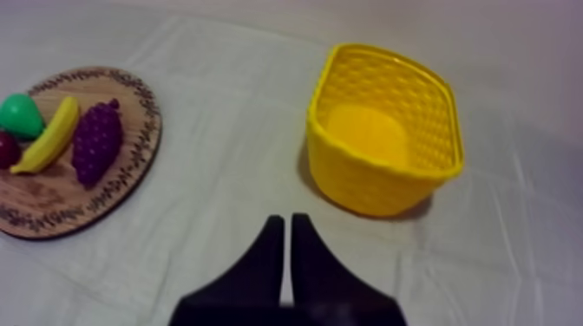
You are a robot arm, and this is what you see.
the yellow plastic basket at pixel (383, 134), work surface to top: 4.3in.
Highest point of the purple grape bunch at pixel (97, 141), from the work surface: 2.0in.
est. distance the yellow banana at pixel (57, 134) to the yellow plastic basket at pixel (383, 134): 18.1in.
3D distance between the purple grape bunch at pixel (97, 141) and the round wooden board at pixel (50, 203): 3.9in.
